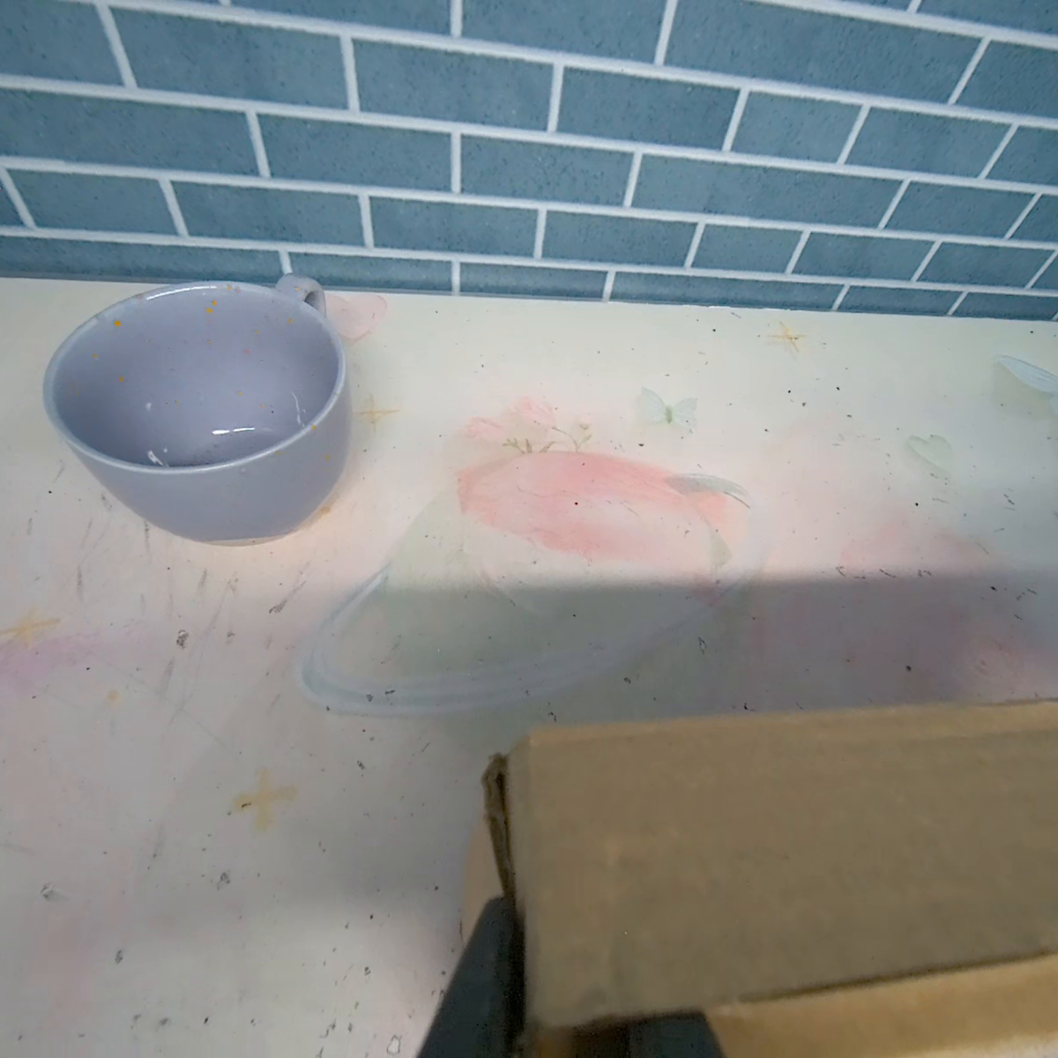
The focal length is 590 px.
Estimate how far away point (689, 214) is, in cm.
45.8
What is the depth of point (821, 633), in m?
0.33
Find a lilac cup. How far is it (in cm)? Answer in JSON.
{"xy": [203, 411], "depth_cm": 33.3}
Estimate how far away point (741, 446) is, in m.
0.40
